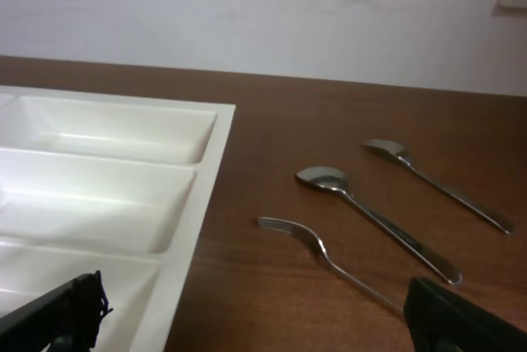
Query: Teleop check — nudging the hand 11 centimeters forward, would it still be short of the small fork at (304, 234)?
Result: yes
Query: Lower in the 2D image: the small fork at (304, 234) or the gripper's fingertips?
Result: the gripper's fingertips
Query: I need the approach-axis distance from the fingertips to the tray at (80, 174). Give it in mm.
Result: approximately 209 millimeters
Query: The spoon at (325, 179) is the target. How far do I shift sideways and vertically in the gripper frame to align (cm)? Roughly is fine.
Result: right: 8 centimeters, then down: 8 centimeters
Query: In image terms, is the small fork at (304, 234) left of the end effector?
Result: no
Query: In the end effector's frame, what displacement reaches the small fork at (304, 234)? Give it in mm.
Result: right: 49 millimeters, then down: 106 millimeters, then forward: 181 millimeters
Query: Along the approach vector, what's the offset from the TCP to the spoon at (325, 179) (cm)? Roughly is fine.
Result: approximately 25 centimeters
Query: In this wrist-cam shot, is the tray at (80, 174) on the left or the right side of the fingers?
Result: left
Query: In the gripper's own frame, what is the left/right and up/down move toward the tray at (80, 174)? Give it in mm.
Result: left: 170 millimeters, then down: 57 millimeters
